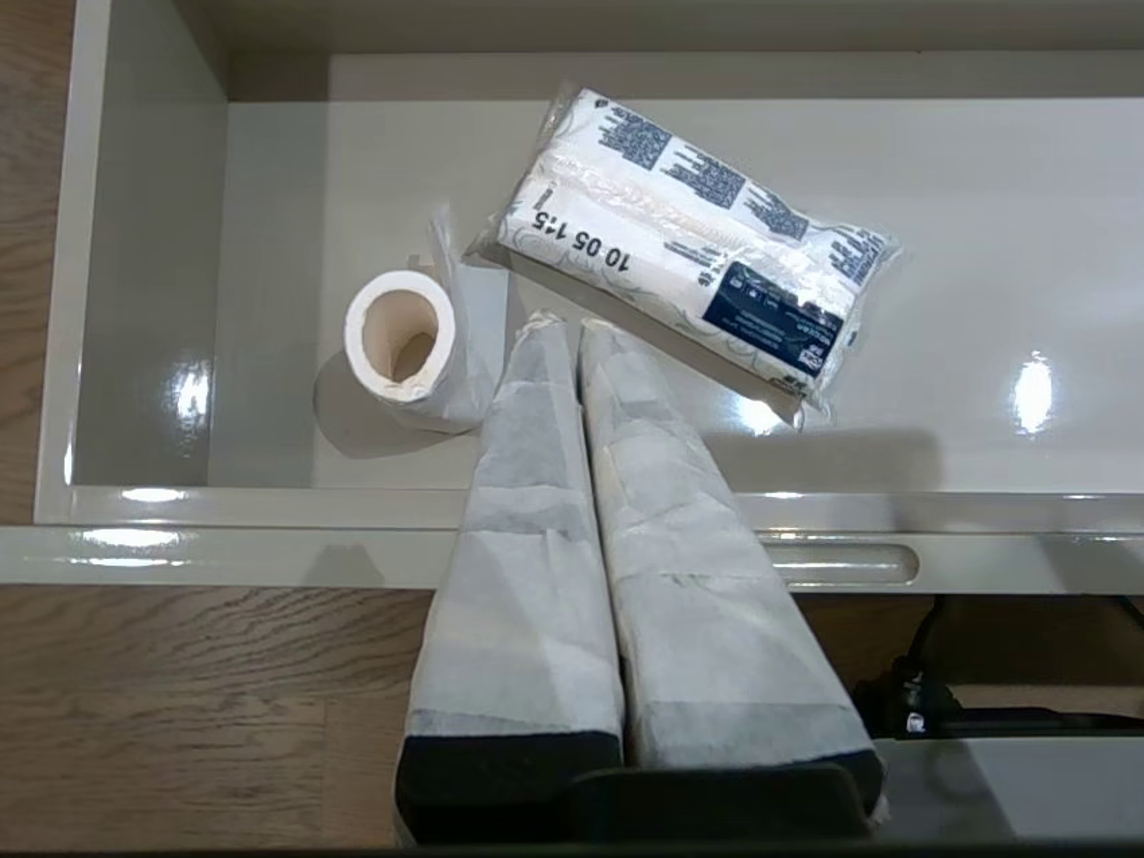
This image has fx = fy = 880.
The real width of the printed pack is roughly 9.4 centimetres.
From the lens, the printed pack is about 45.7 centimetres away.
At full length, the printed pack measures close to 19.5 centimetres.
